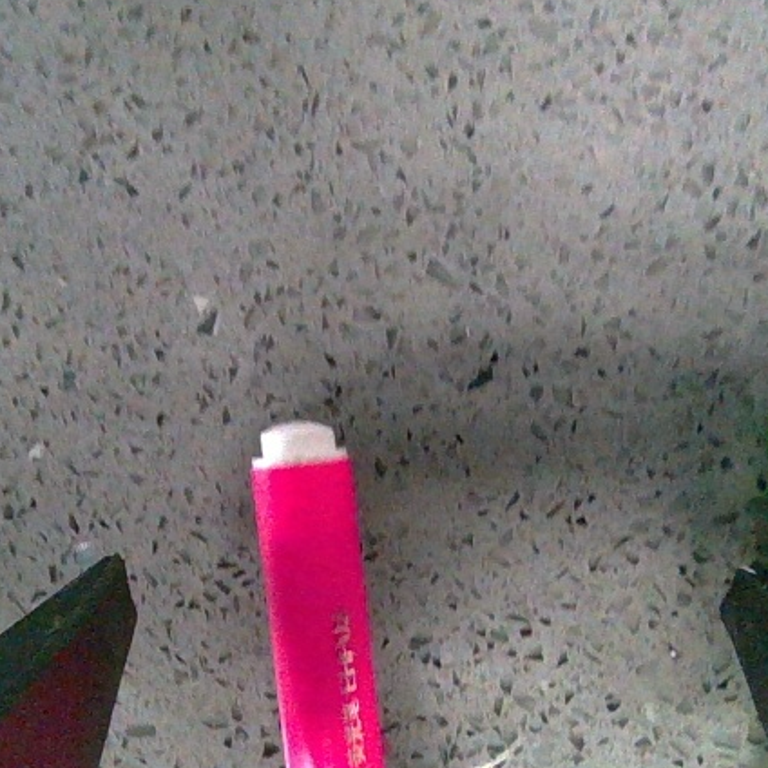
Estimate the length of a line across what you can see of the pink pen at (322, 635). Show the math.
Physical size: about 1.5 cm
Opposite edges: (271, 641), (369, 630)
Apparent size = sqrt((369 - 271)^2 + (641 - 630)^2) = 99 px
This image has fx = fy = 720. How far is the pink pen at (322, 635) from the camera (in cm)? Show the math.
Depth = focal length * physical size / apparent size = 720 * 1.5 / 99 = 10.9 cm
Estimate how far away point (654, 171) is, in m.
0.117
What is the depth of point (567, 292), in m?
0.119
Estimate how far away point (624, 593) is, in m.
0.117
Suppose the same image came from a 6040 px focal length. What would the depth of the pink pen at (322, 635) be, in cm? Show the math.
Depth = focal length * physical size / apparent size = 6040 * 1.5 / 99 = 91.5 cm
